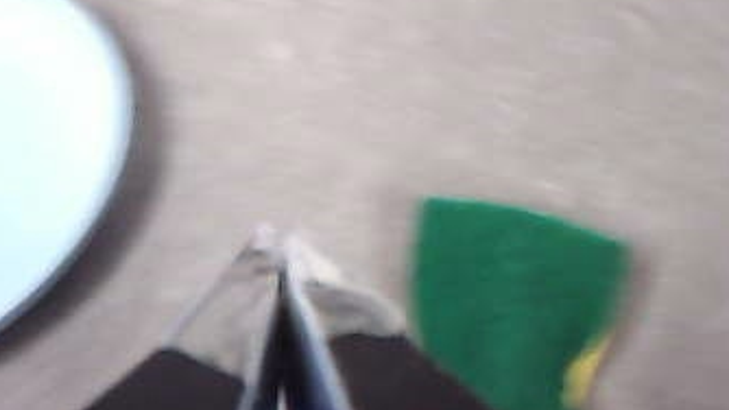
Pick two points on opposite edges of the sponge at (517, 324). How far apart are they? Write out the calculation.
Actual size: about 6.0 cm
Opposite edges: (414, 301), (605, 344)
Size in pixels = sqrt((605 - 414)^2 + (344 - 301)^2) = 196 px
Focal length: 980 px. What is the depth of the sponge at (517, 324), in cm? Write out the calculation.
Distance = focal length * actual size / size in pixels = 980 * 6.0 / 196 = 30.0 cm
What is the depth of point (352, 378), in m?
0.091
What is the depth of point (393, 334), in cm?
10.4
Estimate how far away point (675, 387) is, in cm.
30.9
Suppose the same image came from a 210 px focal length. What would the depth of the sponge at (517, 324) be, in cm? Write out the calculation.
Distance = focal length * actual size / size in pixels = 210 * 6.0 / 196 = 6.4 cm
